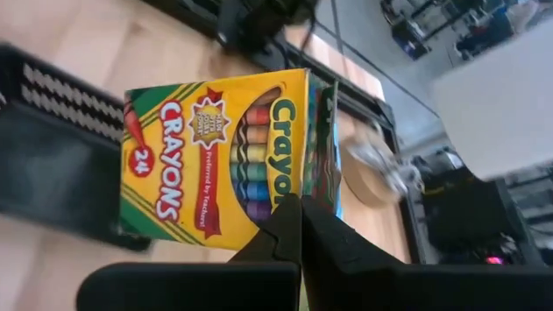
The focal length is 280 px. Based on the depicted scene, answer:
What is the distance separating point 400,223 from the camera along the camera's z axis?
0.534 meters

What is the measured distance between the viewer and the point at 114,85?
0.983 ft

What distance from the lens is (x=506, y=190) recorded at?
212.7 cm

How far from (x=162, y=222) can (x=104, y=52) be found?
0.843 ft

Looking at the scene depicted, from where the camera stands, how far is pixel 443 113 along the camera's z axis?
1.204ft

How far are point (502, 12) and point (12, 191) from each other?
537.4cm

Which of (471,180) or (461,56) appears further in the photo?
(461,56)

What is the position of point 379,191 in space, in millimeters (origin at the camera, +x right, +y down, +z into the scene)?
(170, 60, 470)

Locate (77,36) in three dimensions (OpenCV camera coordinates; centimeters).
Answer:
(-20.9, -12.5, 29.6)

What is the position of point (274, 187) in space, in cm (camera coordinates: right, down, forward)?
(-0.1, 1.3, 12.1)

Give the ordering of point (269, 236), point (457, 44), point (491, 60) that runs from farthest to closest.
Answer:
point (457, 44) > point (491, 60) > point (269, 236)

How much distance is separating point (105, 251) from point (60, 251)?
3.1 centimetres

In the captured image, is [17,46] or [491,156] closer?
[17,46]

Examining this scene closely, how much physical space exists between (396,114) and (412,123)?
276mm

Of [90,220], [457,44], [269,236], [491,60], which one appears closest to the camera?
[269,236]

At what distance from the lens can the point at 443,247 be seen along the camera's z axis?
2233mm

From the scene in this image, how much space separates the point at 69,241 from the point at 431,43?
17.765 ft

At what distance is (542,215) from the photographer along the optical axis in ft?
7.710

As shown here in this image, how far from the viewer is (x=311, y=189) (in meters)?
0.123

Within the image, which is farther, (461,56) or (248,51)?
(461,56)

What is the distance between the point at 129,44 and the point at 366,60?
10.075ft

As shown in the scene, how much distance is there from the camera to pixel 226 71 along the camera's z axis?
412 millimetres

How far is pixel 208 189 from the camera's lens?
13.3cm
